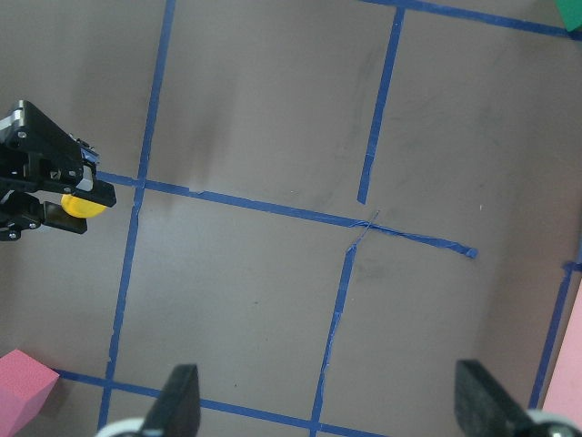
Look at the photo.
depth from camera for the spot at pixel (243, 96)
(Unit: m) Format: JSON Answer: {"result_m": 0.457}
How far does the spot at pixel (388, 302) lie from the point of view of this shot? (Unit: m) Format: JSON Answer: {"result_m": 0.468}
distance the spot at pixel (388, 302) and the spot at pixel (72, 101)
(Unit: m) Format: JSON Answer: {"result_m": 0.414}
the camera and the spot at pixel (108, 259) less than 0.24 m apart? Format: JSON Answer: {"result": false}
Find the depth of the spot at pixel (331, 47). (Unit: m) Format: JSON Answer: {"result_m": 0.450}
Let me know the depth of the spot at pixel (72, 101). (Unit: m) Format: JSON Answer: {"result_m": 0.464}
How far back from the lens is the spot at pixel (324, 328)? (Unit: m) Format: JSON Answer: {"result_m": 0.473}
